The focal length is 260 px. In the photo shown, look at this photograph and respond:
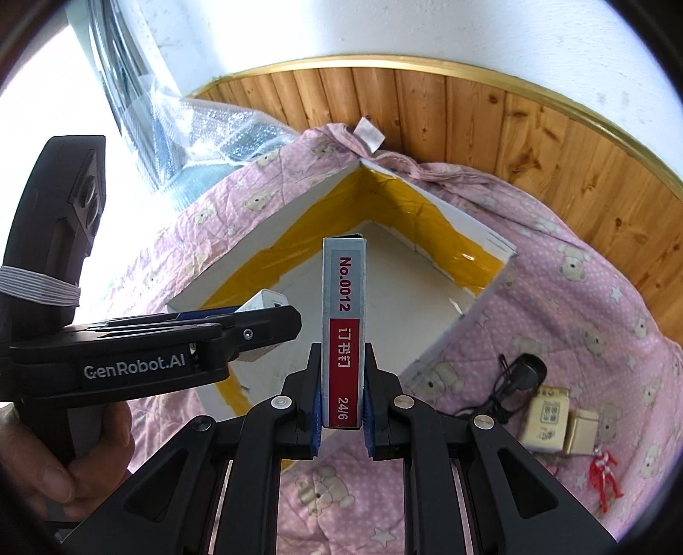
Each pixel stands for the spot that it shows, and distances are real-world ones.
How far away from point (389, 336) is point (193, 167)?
0.861 m

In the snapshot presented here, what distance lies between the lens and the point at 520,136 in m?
0.255

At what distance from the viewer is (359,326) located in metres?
0.085

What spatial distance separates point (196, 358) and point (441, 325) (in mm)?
288

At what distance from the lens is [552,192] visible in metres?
0.273

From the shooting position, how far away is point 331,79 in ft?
1.338

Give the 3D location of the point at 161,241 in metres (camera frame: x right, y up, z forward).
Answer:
(-0.408, 0.096, 0.504)

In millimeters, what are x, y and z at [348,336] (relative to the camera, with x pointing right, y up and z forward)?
(3, -18, 85)

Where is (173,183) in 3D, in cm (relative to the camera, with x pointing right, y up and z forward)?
(-57.7, 34.7, 74.2)

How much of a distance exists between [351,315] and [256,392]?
27.7 cm

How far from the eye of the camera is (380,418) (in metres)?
0.072

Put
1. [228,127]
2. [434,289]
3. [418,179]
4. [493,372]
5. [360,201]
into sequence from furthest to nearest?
[228,127], [418,179], [360,201], [434,289], [493,372]

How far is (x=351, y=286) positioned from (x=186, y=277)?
1.538 ft

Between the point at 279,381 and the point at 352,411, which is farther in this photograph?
the point at 279,381

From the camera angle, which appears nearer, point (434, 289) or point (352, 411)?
point (352, 411)

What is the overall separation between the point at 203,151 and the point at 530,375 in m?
0.945

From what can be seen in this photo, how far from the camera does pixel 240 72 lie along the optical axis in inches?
22.18

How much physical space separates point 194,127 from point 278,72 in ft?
1.203

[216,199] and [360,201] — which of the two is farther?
[216,199]

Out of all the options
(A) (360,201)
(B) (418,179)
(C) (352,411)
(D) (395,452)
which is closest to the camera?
(D) (395,452)

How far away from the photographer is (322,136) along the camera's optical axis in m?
0.495

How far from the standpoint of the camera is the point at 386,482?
220 mm

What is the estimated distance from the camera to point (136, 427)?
29.5cm
